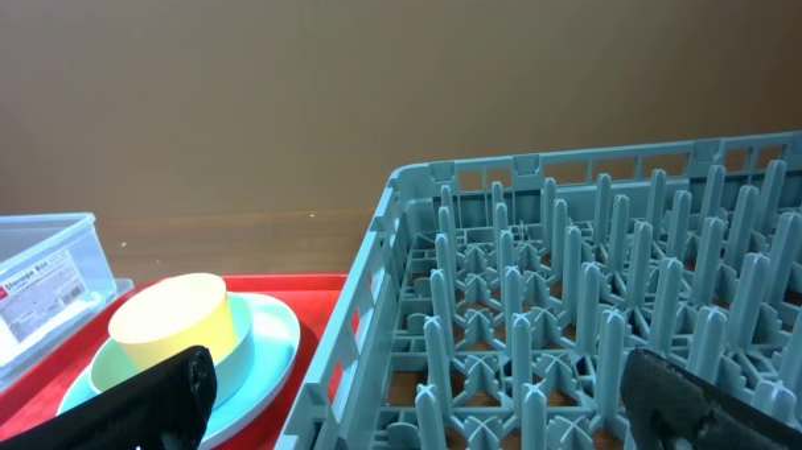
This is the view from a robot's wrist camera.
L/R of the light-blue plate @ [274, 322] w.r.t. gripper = left
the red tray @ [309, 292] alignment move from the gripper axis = left by 0.117m; down by 0.194m
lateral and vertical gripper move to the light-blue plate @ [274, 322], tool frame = left by 0.132m; down by 0.180m
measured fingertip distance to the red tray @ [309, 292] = 0.378m
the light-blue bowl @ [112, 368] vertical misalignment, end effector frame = down by 0.161m
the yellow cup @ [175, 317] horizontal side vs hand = left
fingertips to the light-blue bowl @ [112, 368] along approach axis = 0.159m
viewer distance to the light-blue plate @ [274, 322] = 0.385m
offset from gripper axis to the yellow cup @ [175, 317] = left by 0.166m; down by 0.114m
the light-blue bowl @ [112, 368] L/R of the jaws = left
